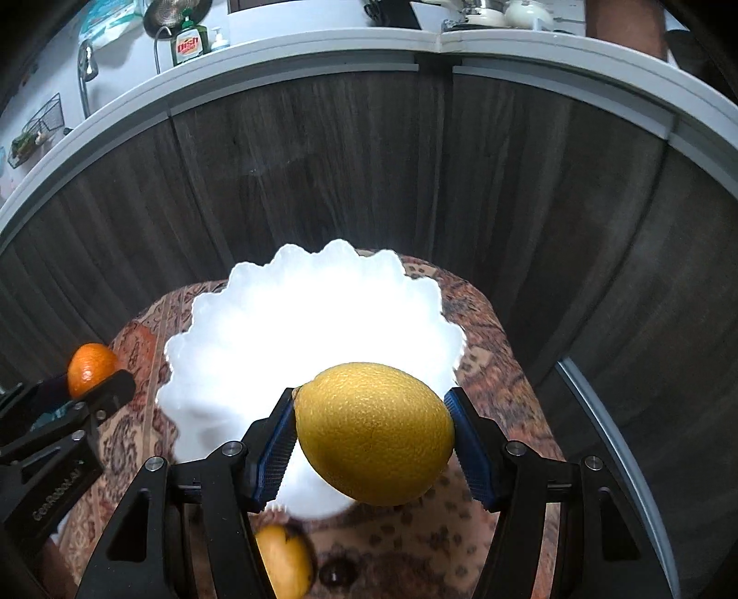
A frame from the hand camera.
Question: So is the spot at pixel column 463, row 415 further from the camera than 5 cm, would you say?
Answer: yes

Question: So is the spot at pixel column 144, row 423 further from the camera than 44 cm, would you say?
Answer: no

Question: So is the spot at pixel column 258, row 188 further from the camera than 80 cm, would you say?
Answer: no

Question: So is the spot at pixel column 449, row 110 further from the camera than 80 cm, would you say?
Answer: no

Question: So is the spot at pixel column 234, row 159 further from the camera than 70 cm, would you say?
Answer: no

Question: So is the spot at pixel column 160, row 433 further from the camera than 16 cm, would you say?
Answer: yes

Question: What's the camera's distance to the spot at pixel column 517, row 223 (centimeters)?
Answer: 34.9

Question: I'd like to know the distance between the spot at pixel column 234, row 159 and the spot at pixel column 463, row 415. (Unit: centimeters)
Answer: 45.5

